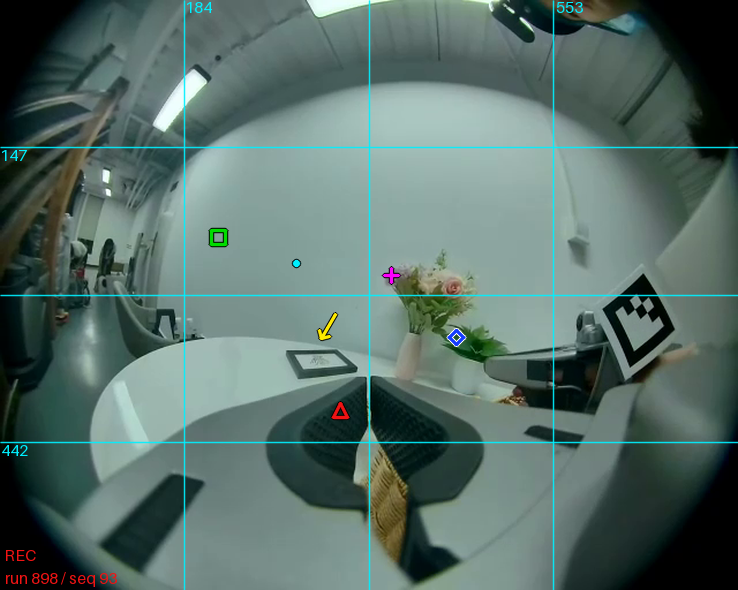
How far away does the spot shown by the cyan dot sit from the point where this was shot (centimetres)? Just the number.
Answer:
69
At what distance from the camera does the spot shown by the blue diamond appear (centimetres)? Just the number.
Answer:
42
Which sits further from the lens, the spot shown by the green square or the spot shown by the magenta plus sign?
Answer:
spot shown by the green square
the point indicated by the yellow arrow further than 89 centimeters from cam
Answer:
No
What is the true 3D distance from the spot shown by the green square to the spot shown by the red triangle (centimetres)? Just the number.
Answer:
130
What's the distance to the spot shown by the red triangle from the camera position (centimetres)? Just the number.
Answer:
8
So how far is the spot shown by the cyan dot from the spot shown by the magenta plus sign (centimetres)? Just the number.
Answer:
44
